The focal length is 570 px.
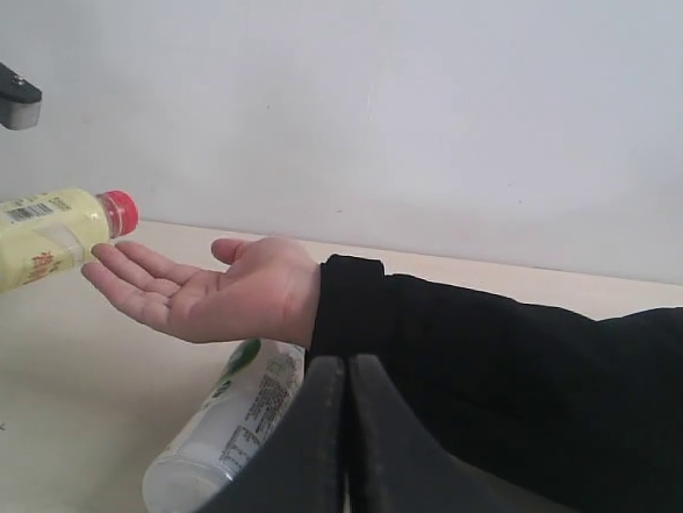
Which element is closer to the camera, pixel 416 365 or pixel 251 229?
pixel 416 365

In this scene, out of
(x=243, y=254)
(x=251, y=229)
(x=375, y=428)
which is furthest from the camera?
(x=251, y=229)

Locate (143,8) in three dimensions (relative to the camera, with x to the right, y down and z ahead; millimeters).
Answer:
(-226, -283, 651)

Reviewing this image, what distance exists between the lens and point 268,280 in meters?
0.321

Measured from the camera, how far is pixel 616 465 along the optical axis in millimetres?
290

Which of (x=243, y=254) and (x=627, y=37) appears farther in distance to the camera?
(x=627, y=37)

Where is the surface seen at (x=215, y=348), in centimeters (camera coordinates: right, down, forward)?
(-11.2, 8.1, 51.0)

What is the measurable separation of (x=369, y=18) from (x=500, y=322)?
42.6 cm

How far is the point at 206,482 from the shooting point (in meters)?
0.300

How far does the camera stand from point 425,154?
2.204 ft

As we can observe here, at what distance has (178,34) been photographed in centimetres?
65.8

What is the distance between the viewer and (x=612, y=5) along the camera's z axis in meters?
0.568

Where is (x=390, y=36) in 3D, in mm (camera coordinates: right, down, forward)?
(54, -239, 618)

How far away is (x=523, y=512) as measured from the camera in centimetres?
37.5

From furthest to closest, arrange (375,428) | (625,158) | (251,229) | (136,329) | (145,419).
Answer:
(251,229) > (625,158) > (136,329) > (145,419) > (375,428)

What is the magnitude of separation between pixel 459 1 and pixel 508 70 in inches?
3.50

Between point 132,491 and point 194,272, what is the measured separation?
142 mm

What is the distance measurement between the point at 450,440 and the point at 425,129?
42.6 centimetres

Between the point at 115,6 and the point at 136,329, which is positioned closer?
the point at 136,329

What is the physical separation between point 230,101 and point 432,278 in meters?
0.319

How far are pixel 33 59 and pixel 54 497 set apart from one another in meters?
0.557

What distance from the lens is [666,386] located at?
289 millimetres

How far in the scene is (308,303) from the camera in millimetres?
318
